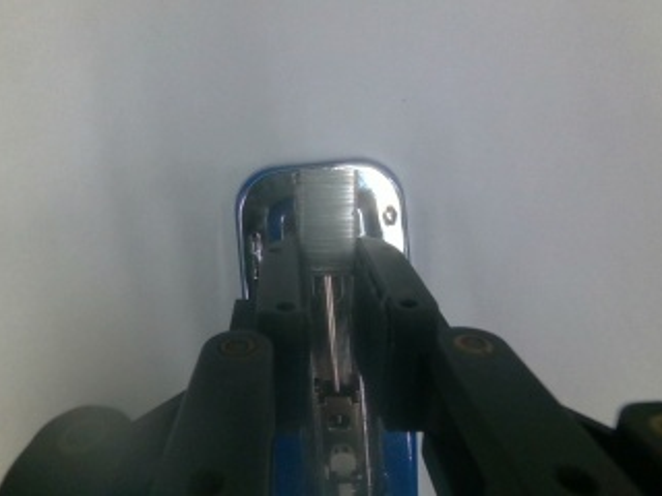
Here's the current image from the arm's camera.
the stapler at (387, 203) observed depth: 0.144m.
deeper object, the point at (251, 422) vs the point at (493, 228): The point at (493, 228).
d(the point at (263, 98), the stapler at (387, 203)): 0.059m.
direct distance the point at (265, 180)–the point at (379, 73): 0.056m.
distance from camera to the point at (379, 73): 0.158m.
